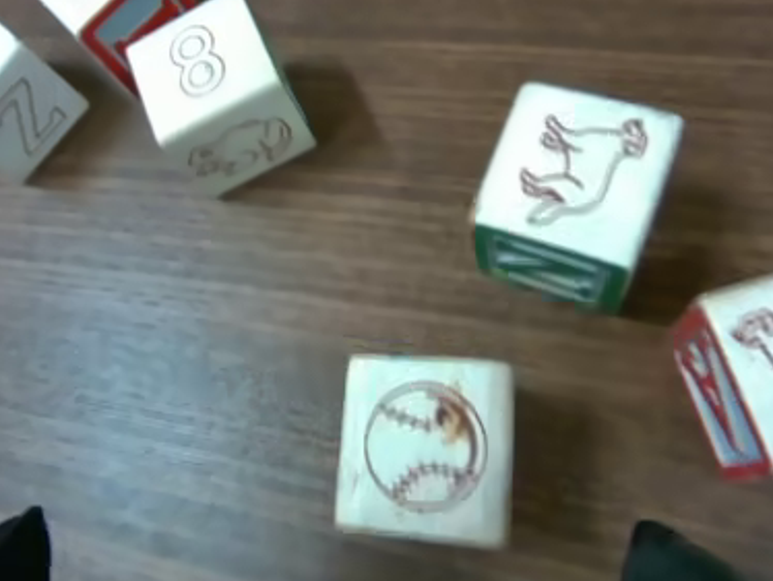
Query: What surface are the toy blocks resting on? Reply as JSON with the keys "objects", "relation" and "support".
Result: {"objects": "toy blocks", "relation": "on", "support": "brown wood-grain surface"}
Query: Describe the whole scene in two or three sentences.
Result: Several pale toy blocks with printed pictures, letters or numbers are scattered on a brown wood-grain surface. Some of the blocks have red or green sides, and a few are cut off by the edges of the photo. Dark shapes, probably the tips of a gripper, show in the two bottom corners.
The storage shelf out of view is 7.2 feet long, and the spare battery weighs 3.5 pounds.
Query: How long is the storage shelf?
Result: 7.2 feet
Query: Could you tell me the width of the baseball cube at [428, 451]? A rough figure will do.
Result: ~30 millimeters
